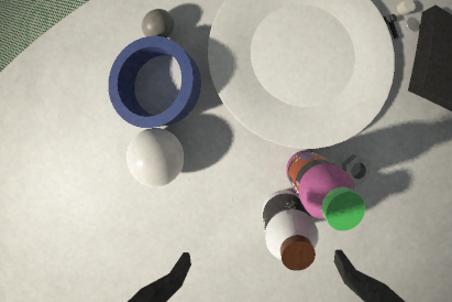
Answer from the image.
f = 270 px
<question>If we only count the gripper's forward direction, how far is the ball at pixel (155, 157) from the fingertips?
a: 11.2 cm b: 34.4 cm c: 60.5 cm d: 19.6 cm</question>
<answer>a</answer>
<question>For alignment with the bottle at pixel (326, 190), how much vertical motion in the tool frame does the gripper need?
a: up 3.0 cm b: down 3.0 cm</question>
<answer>a</answer>
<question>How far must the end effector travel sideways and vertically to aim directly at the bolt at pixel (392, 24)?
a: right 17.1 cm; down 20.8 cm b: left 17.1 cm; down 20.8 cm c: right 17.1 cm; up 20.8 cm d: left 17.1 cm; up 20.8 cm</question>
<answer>c</answer>
